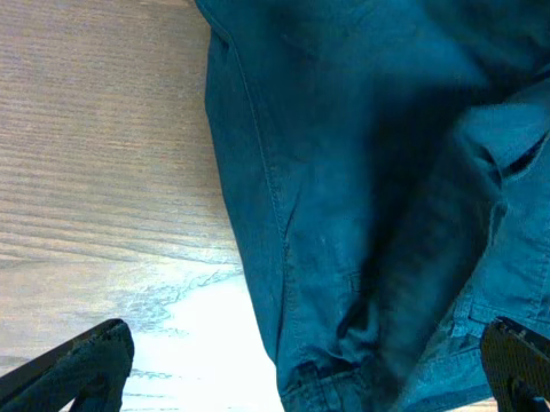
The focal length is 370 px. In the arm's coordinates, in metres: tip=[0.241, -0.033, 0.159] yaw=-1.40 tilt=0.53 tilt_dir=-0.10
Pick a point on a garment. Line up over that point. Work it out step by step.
Garment: at (389, 103)
Going straight down, the gripper lands at: (270, 267)
Gap right in the image ≈ 0.088 m
Gap up in the image ≈ 0.123 m
Image right, in the arm's axes = (cos(yaw), sin(yaw)) = (cos(-1.40), sin(-1.40)) = (0.170, -0.985)
Image up, in the arm's axes = (-sin(yaw), cos(yaw)) = (0.985, 0.170)
Move = gap right · image right + gap up · image up = 0.088 · (0.170, -0.985) + 0.123 · (0.985, 0.170) = (0.136, -0.066) m
Target = tip + move = (0.241, -0.033) + (0.136, -0.066) = (0.377, -0.099) m
Length of the move = √(0.136² + (-0.066)²) = 0.151 m
Lined up already (within 0.02 m)? 0.151 ≥ 0.02, so no
